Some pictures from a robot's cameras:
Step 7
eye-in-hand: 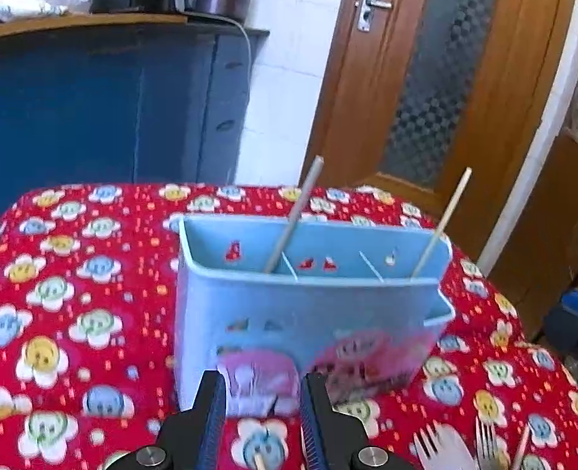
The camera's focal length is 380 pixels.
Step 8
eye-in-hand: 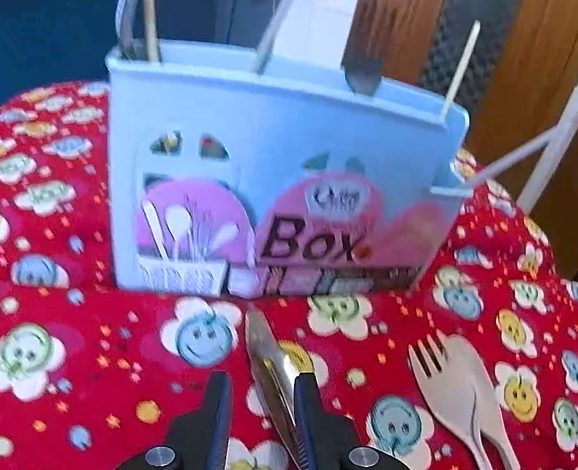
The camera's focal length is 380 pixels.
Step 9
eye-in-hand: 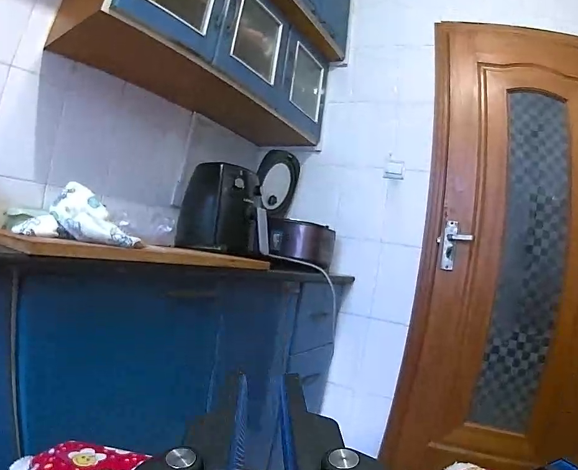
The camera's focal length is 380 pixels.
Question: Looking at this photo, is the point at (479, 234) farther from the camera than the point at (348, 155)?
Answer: No

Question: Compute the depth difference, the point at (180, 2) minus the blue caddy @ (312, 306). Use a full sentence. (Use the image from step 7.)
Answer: The extra depth of the point at (180, 2) over the blue caddy @ (312, 306) is 765 millimeters.

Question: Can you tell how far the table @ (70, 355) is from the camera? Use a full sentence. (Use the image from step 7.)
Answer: The camera is separated from the table @ (70, 355) by 230 millimeters.

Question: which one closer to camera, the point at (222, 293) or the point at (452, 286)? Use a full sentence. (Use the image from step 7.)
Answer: Between the point at (222, 293) and the point at (452, 286), the one that comes first in depth is the point at (222, 293).

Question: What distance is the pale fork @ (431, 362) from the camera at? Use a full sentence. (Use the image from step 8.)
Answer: Relative to the camera, the pale fork @ (431, 362) sits at a depth of 177 millimeters.

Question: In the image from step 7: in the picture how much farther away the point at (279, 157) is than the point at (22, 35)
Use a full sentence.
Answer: From the camera, the point at (279, 157) is more distant than the point at (22, 35) by 1210 millimeters.

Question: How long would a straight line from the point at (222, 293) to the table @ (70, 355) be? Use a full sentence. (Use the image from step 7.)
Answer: The 3D distance between the point at (222, 293) and the table @ (70, 355) comes to 146 millimeters.

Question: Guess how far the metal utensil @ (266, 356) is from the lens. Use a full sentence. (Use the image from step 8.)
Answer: Along the camera's viewing axis, the metal utensil @ (266, 356) is 164 millimeters out.

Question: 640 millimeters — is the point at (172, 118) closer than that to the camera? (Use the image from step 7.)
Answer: No

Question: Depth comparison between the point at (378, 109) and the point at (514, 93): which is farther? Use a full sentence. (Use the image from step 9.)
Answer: Comparing the point at (514, 93) and the point at (378, 109), the more distant object is the point at (378, 109).

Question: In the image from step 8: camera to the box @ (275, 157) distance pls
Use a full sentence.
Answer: The distance from the camera to the box @ (275, 157) is 151 millimeters.

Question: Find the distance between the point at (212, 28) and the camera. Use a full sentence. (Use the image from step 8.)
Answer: Seen from the camera, the point at (212, 28) lies at a depth of 993 millimeters.

